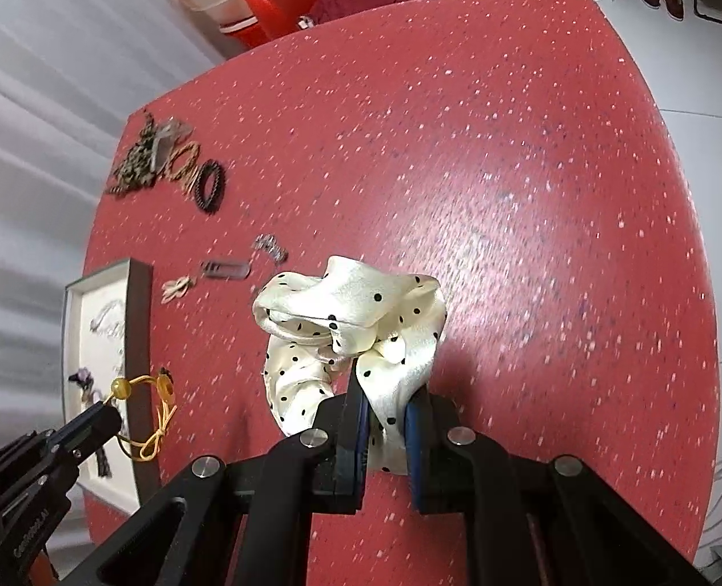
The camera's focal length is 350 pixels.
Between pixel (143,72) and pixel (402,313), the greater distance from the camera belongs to pixel (143,72).
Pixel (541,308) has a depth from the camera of 211 millimetres.
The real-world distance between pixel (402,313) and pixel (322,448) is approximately 50 millimetres.
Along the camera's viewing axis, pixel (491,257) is 230 millimetres out.
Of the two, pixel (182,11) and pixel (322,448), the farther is pixel (182,11).
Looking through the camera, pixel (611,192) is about 205 millimetres away.
